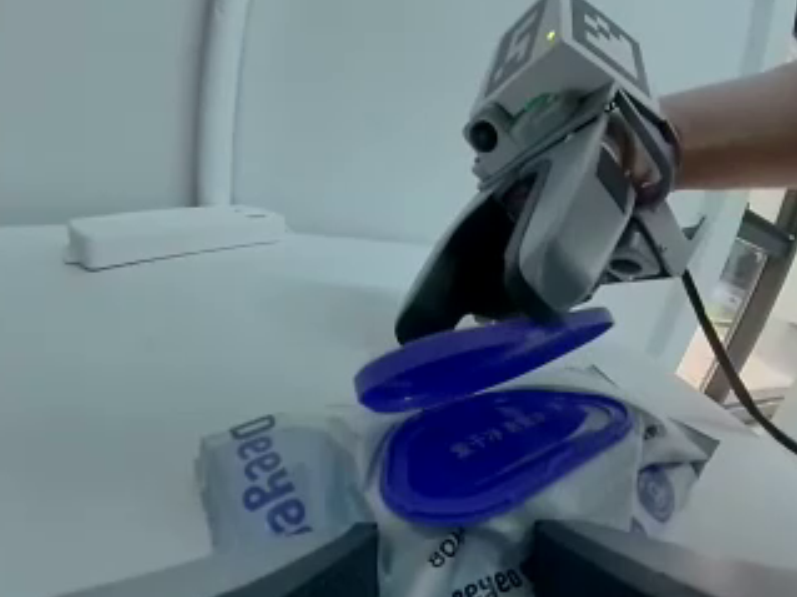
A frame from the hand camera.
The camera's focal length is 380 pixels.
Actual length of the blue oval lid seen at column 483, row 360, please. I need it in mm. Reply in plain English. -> From one end to the other, the blue oval lid seen at column 483, row 360 is roughly 88 mm.
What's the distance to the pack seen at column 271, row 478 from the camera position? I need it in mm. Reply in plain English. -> From where the picture was taken, the pack seen at column 271, row 478 is about 107 mm away.
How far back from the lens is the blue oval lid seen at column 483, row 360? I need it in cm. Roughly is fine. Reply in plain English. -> From the viewpoint of this photo, the blue oval lid seen at column 483, row 360 is 12 cm away.
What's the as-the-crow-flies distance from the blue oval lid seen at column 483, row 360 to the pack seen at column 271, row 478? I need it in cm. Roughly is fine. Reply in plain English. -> The 3D distance between the blue oval lid seen at column 483, row 360 and the pack seen at column 271, row 478 comes to 8 cm.
